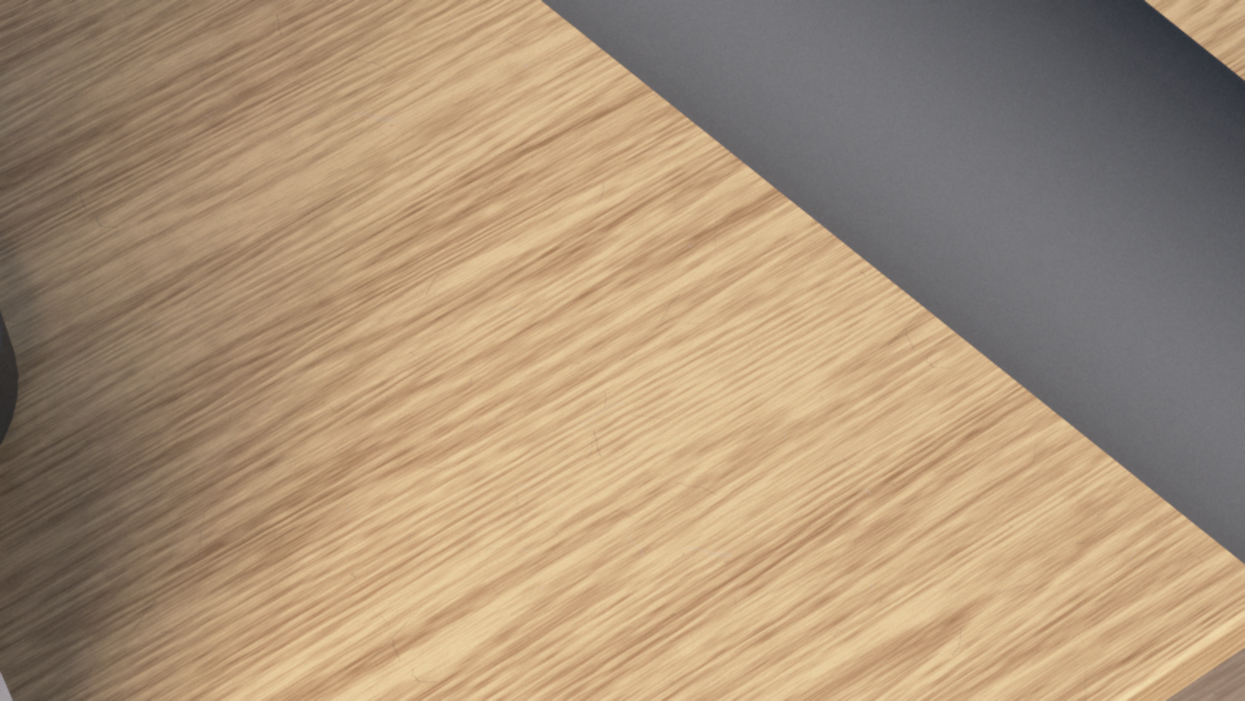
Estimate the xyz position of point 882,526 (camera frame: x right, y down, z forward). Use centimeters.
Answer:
(7.4, 5.0, 85.6)

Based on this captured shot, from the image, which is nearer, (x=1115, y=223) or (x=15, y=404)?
(x=1115, y=223)

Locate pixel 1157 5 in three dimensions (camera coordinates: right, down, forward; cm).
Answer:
(16.9, -10.9, 94.7)

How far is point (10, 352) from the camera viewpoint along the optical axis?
86.1 centimetres

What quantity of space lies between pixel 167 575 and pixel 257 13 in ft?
0.641

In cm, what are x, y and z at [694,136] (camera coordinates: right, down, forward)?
(2.2, -6.5, 92.1)

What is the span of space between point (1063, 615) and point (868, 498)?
65mm

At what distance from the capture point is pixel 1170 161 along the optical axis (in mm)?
387

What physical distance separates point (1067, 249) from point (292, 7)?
0.587 metres

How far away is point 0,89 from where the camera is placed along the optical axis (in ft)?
3.045

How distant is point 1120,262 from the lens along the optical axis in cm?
38.7

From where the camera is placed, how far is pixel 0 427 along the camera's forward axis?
0.858 meters

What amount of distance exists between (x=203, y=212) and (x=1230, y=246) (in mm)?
560

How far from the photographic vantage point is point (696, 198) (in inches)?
35.84

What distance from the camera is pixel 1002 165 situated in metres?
0.387

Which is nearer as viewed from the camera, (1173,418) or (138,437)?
(1173,418)

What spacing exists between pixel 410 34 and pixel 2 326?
0.552 feet

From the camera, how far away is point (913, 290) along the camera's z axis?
40.9 cm

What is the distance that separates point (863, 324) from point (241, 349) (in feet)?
0.602

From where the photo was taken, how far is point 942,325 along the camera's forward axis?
889mm

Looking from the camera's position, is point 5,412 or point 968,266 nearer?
point 968,266
